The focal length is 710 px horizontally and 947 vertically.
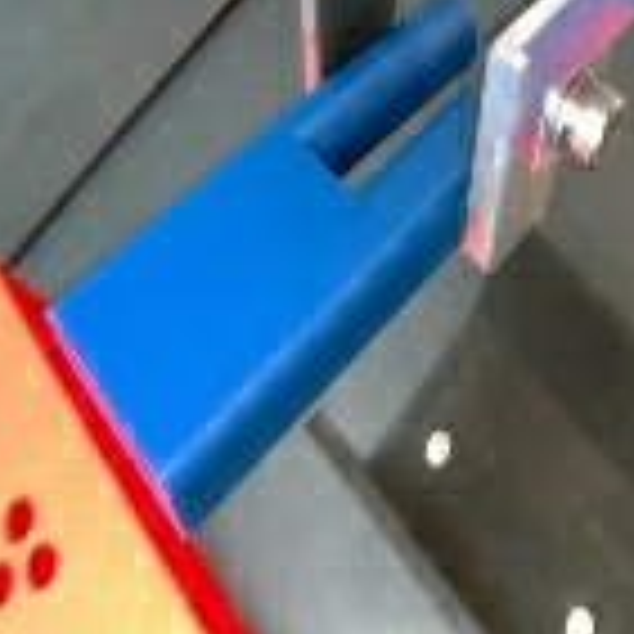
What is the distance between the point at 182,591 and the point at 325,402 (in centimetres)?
9.0

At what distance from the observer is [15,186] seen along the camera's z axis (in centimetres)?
39.5

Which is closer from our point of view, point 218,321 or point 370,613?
point 218,321

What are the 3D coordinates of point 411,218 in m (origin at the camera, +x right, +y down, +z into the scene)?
(0.018, -0.014, 0.129)

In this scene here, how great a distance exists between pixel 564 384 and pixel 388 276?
7.16 inches

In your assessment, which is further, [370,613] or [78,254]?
[78,254]

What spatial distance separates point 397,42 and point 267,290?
0.058 metres

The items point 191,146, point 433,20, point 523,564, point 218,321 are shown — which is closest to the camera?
point 218,321

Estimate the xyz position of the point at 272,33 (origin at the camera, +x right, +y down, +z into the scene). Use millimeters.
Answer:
(-25, -120, 398)

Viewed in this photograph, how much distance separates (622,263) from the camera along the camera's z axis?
0.302 metres

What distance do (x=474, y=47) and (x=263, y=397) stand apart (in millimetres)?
87

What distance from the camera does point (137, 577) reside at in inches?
11.02

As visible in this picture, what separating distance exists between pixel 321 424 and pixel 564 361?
105mm

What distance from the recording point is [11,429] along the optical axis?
31.7 centimetres

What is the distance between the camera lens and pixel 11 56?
382mm

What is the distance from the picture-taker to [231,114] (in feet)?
1.282

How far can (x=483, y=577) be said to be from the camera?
0.915ft

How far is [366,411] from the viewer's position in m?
0.321

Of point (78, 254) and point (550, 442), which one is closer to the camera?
point (550, 442)

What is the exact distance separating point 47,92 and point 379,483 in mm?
242

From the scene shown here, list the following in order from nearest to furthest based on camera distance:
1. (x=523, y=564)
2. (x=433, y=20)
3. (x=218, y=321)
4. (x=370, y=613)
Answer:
(x=218, y=321) → (x=433, y=20) → (x=523, y=564) → (x=370, y=613)

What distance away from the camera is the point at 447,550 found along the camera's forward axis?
0.940 feet

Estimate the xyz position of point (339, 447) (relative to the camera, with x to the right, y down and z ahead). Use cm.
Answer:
(0.8, 3.4, 24.9)
